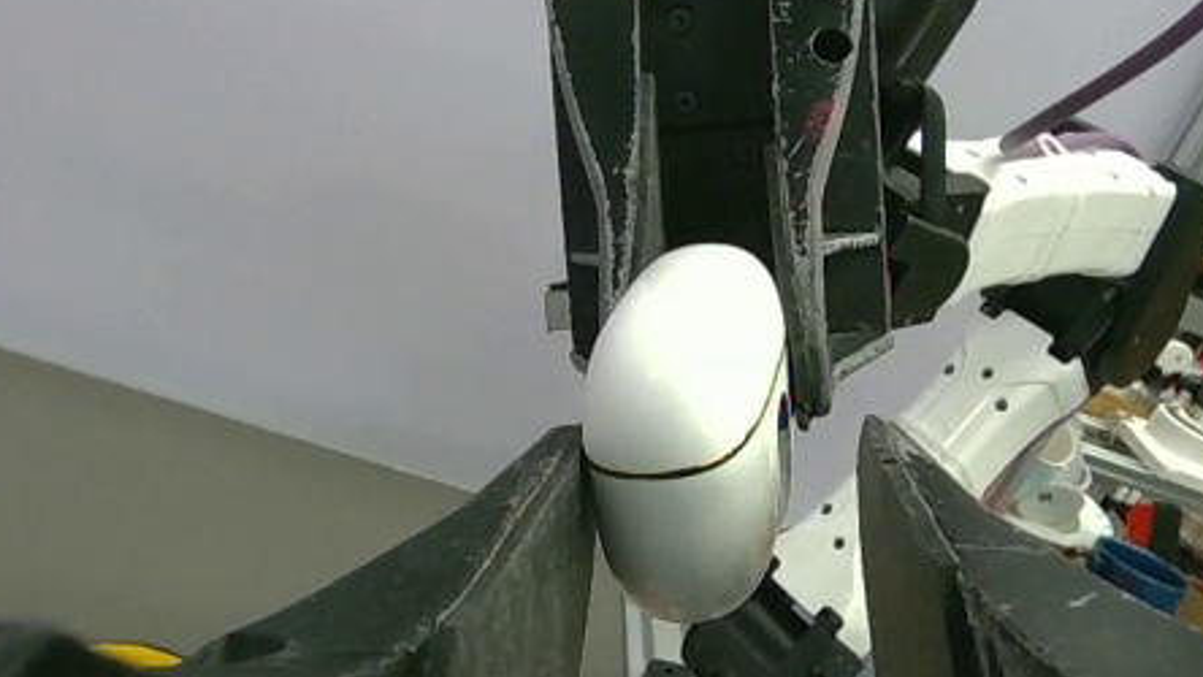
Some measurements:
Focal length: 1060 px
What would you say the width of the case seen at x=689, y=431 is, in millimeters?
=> 26 mm
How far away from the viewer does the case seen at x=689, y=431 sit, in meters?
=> 0.129 m
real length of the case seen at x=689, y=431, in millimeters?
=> 51 mm
